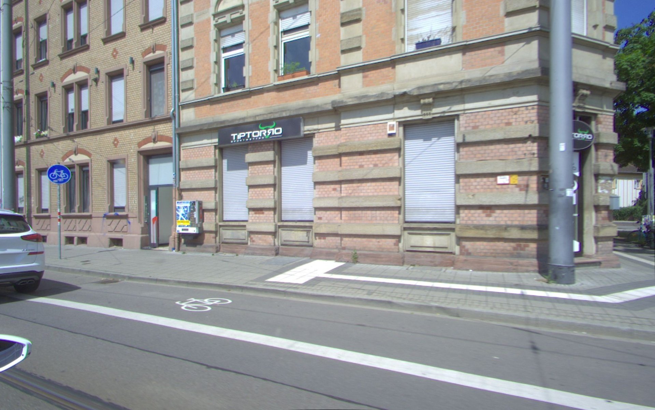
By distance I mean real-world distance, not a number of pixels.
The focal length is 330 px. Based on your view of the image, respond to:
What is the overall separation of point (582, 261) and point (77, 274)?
12.2 meters

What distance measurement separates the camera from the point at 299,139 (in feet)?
32.0

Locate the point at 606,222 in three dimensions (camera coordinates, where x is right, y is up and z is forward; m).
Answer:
(6.33, -0.25, 7.62)

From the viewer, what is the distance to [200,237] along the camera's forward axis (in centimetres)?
1120

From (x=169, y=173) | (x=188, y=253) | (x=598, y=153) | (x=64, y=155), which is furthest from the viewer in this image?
(x=64, y=155)

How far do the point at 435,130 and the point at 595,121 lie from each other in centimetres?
352

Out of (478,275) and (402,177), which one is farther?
(402,177)

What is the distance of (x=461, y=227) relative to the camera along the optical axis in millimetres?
7496

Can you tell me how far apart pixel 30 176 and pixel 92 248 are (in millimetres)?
6826

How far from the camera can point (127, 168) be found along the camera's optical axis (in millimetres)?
12734

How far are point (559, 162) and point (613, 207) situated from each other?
282 centimetres

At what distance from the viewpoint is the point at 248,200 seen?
10213 millimetres

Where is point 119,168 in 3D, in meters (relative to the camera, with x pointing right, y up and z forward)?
(-8.30, 1.63, 13.32)

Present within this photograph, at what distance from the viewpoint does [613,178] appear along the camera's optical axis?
7687 millimetres

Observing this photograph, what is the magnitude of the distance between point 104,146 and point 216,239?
22.0 ft

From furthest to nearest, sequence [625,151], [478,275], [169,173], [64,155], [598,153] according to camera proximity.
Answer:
[625,151]
[64,155]
[169,173]
[598,153]
[478,275]

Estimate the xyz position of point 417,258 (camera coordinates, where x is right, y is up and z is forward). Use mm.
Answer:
(2159, -1097, 8056)

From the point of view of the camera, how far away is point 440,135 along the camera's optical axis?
8.00m

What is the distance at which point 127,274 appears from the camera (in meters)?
8.26

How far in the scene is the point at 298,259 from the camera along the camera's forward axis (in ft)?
30.0

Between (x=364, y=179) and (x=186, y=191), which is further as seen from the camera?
(x=186, y=191)

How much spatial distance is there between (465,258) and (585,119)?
4170 mm

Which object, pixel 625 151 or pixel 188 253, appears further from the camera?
pixel 625 151
